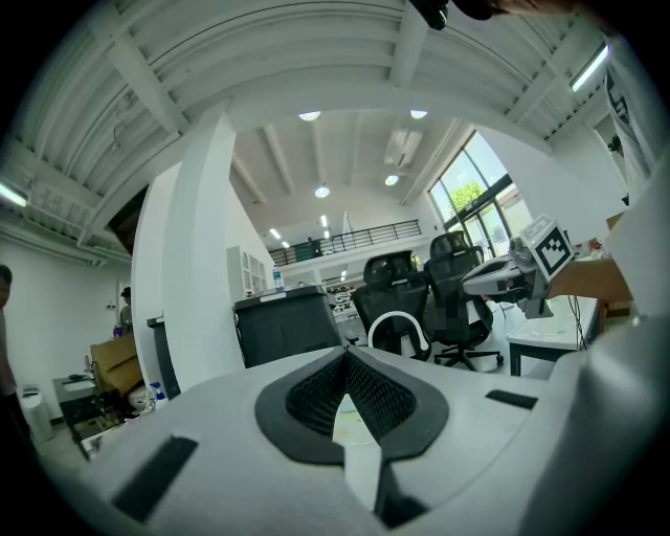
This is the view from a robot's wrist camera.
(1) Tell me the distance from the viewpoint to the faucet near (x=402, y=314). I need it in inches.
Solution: About 21.8 in.
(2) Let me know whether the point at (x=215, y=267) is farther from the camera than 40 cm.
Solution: Yes.
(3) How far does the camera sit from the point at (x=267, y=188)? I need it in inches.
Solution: About 227.4 in.
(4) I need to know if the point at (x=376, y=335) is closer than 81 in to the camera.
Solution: Yes.
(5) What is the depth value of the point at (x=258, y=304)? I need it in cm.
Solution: About 70.7 cm.
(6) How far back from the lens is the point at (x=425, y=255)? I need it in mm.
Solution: About 6153 mm.
